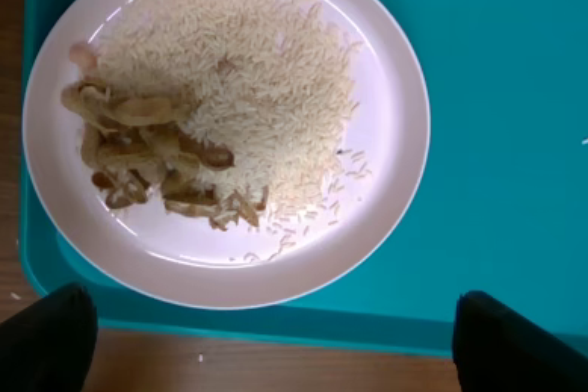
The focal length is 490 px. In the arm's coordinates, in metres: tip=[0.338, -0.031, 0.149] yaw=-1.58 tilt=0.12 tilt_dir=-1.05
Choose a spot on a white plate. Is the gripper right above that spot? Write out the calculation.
White plate: at (195, 265)
Going straight down, the gripper lands at: (242, 95)
Offset right in the image ≈ -0.027 m
Offset up in the image ≈ -0.099 m
Image right, in the arm's axes = (cos(yaw), sin(yaw)) = (cos(-1.58), sin(-1.58)) = (-0.009, -1.000)
Image up, in the arm's axes = (-sin(yaw), cos(yaw)) = (1.000, -0.009)
Move = offset right × image right + offset up × image up = -0.027 × (-0.009, -1.000) + (-0.099) × (1.000, -0.009) = (-0.099, 0.028) m
Goal = tip + move = (0.338, -0.031) + (-0.099, 0.028) = (0.239, -0.003) m
Distance to move = √((-0.099)² + 0.028²) = 0.103 m
Lined up (within 0.02 m)? 0.103 ≥ 0.02, so no
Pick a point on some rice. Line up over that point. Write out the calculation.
Rice: at (222, 43)
Going straight down, the gripper lands at: (242, 95)
Offset right in the image ≈ -0.008 m
Offset up in the image ≈ 0.023 m
Image right, in the arm's axes = (cos(yaw), sin(yaw)) = (cos(-1.58), sin(-1.58)) = (-0.009, -1.000)
Image up, in the arm's axes = (-sin(yaw), cos(yaw)) = (1.000, -0.009)
Move = offset right × image right + offset up × image up = -0.008 × (-0.009, -1.000) + 0.023 × (1.000, -0.009) = (0.023, 0.008) m
Goal = tip + move = (0.338, -0.031) + (0.023, 0.008) = (0.361, -0.023) m
Distance to move = √(0.023² + 0.008²) = 0.024 m
Already lined up (within 0.02 m)? 0.024 ≥ 0.02, so no
